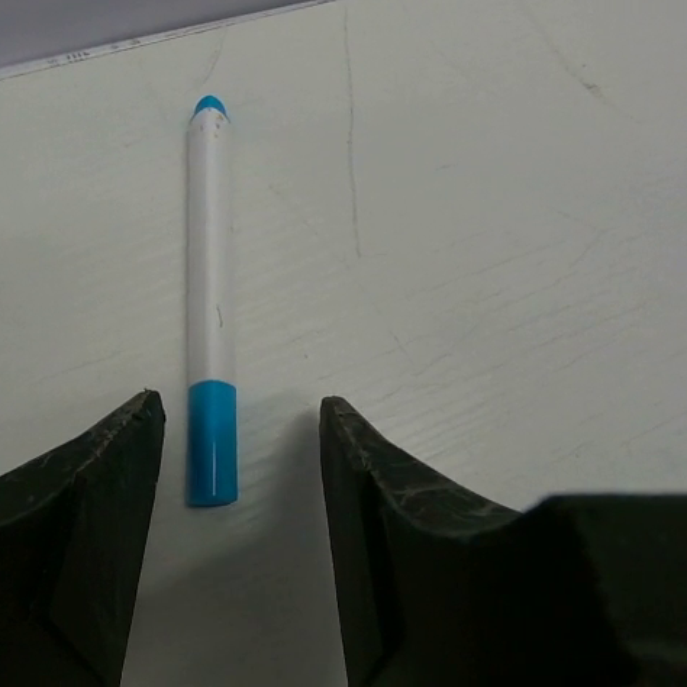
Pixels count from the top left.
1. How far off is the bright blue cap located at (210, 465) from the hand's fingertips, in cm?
1.6
